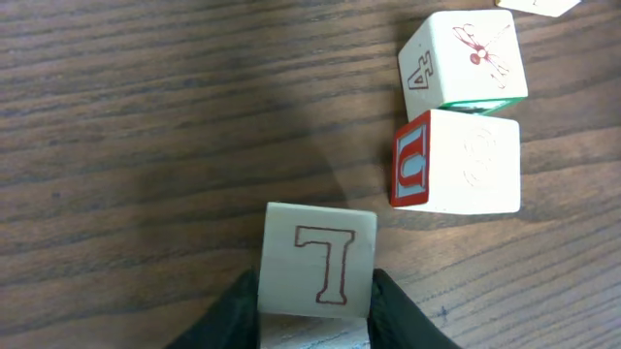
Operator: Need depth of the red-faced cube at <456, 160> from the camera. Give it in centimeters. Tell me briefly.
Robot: Seen from the camera, the red-faced cube at <456, 160> lies at a depth of 9.5cm.
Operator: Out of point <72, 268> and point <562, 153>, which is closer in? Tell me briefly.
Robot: Weighing point <72, 268> against point <562, 153> for camera distance, the nearer is point <72, 268>.
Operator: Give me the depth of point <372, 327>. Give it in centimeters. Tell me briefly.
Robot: Measured from the camera, point <372, 327> is 8.3cm away.
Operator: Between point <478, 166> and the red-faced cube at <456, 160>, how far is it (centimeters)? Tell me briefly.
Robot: From the red-faced cube at <456, 160> to point <478, 166> it is 0.7cm.
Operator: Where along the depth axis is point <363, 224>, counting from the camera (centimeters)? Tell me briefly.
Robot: From the viewpoint of this photo, point <363, 224> is 8.7cm away.
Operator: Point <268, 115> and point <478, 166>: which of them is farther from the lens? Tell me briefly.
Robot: Between point <478, 166> and point <268, 115>, the one that lies farther from the camera is point <268, 115>.
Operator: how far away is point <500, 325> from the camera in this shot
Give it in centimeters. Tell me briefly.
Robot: The range from the camera to point <500, 325> is 12.2cm.
